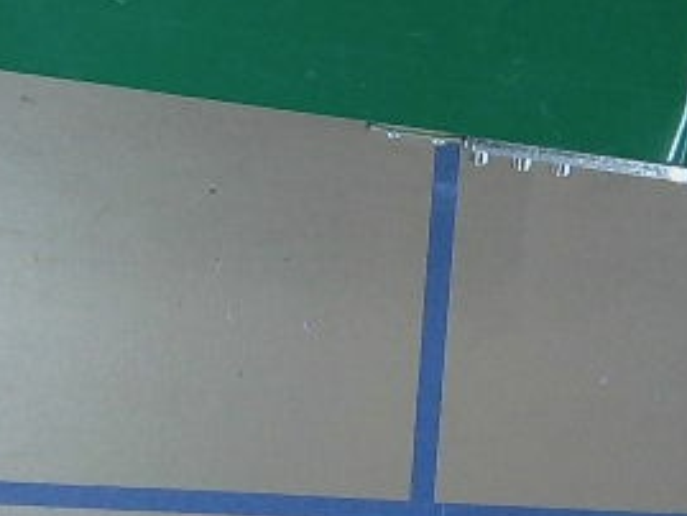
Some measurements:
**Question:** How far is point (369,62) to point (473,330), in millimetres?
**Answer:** ~141 mm

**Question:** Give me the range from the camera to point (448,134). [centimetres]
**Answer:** ~39.9 cm

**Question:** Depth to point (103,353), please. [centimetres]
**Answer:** ~48.5 cm

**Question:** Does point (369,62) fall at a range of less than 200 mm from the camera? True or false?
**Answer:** False

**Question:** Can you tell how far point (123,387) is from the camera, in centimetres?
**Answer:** ~48.8 cm

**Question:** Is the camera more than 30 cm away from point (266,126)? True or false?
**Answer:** True

